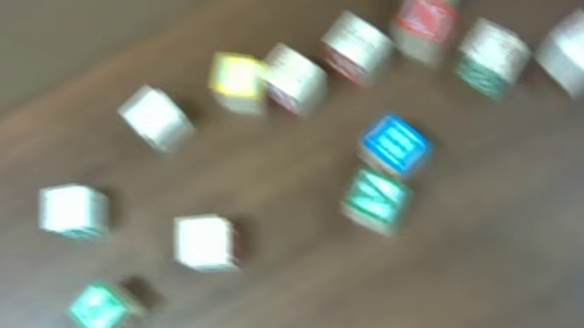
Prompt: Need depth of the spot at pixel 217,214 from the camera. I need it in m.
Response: I'd say 0.365 meters.

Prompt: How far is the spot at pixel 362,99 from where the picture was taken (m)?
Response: About 0.381 meters from the camera.

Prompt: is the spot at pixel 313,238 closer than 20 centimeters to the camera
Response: No

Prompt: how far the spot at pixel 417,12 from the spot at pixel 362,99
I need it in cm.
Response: Approximately 7.1 centimeters.

